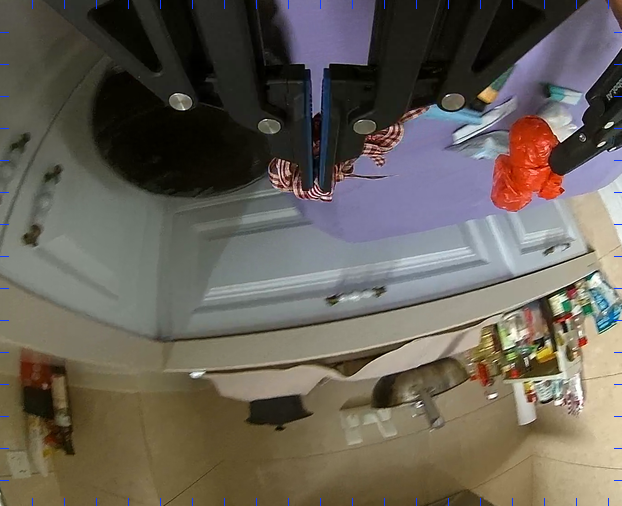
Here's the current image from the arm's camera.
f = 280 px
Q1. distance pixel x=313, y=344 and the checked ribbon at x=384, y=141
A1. 16.8 in

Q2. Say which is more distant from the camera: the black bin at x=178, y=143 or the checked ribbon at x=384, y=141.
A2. The black bin

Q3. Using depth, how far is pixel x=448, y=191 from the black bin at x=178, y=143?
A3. 17.1 in

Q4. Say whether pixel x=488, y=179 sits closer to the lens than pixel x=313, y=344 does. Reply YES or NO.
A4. YES

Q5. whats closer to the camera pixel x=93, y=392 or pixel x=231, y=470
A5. Pixel x=93, y=392

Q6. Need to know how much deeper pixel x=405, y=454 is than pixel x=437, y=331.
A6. 13.6 in

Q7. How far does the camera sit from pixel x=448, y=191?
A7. 14.8 in

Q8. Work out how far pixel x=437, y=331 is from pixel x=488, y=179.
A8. 12.0 in

